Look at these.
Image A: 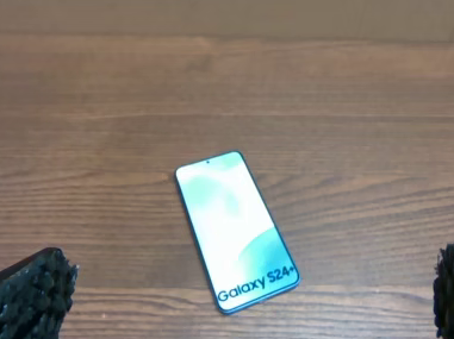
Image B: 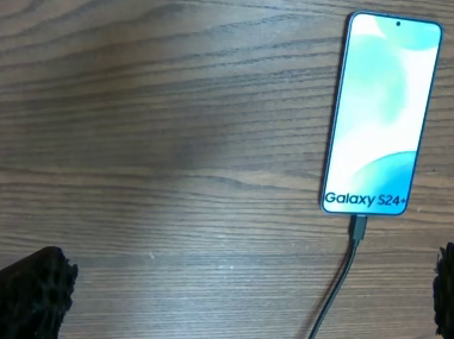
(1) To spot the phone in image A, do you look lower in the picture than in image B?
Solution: yes
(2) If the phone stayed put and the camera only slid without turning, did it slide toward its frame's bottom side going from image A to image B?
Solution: yes
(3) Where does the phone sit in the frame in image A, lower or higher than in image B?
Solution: lower
